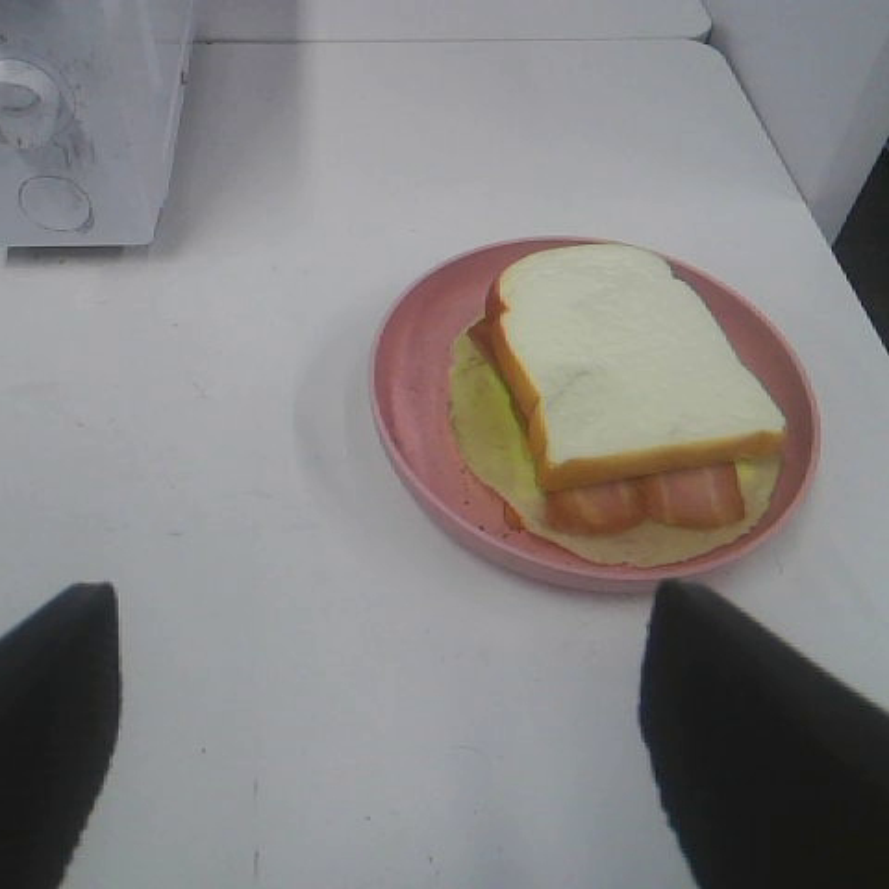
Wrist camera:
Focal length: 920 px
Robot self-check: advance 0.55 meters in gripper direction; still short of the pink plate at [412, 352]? no
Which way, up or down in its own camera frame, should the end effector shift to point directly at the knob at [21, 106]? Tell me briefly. Up, in its own frame.
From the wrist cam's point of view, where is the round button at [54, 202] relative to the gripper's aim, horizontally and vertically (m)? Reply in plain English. 0.163 meters to the left and 0.001 meters up to line up with the round button at [54, 202].
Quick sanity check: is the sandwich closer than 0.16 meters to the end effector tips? no
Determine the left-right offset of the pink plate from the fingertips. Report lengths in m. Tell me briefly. Roughly 0.021 meters to the right for the pink plate.
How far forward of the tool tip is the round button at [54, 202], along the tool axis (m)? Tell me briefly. Close to 0.392 meters.
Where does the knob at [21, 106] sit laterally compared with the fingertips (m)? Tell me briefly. 0.158 meters to the left, approximately.
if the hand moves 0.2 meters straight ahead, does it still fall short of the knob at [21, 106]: yes
